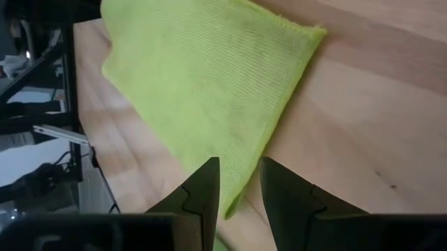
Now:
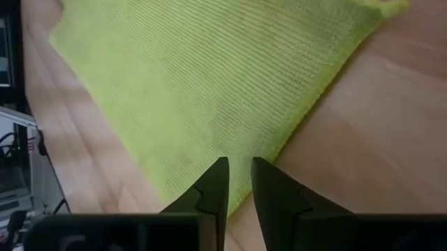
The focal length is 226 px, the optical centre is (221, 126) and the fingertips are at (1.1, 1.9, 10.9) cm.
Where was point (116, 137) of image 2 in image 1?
[159, 140]
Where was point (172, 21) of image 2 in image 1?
[194, 48]
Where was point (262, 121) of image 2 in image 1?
[260, 111]
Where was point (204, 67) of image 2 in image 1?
[218, 78]
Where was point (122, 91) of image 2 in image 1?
[161, 104]
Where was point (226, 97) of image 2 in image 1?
[235, 98]
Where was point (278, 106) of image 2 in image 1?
[269, 99]
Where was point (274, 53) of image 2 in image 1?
[263, 64]
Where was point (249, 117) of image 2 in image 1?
[251, 110]
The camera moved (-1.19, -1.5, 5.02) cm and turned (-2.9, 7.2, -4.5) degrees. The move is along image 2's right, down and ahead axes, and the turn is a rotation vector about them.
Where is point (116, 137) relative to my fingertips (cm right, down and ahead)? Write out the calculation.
In image 1: (159, 140)
Lens distortion: small, but the point shifts too little to triangulate reliably
Depth ≈ 23.5 cm
Right of the camera = (x - centre x) · depth / focal length = (116 - 221) · 23.5 / 226 = -10.9 cm
Down from the camera = (y - centre y) · depth / focal length = (137 - 126) · 23.5 / 226 = 1.1 cm
From the fingertips = (right, down, depth) - fingertips = (-10.9, 1.1, 23.5) - (1.1, 1.9, 10.9) = (-12.0, -0.8, 12.6) cm
Would closing now pinch that exact spot? no
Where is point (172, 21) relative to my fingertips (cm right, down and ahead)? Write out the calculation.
In image 1: (194, 48)
Lens distortion: small
Without the rotation = (194, 48) rotated by (2.9, -7.2, 4.5) degrees = (171, 30)
Disparity in y = 30 - 21 = 9 px, too small to triangulate
Depth ≈ 15.4 cm
Right of the camera = (x - centre x) · depth / focal length = (172 - 221) · 15.4 / 226 = -3.3 cm
Down from the camera = (y - centre y) · depth / focal length = (21 - 126) · 15.4 / 226 = -7.2 cm
From the fingertips = (right, down, depth) - fingertips = (-3.3, -7.2, 15.4) - (1.1, 1.9, 10.9) = (-4.4, -9.1, 4.5) cm
Would closing now pinch that exact spot? no
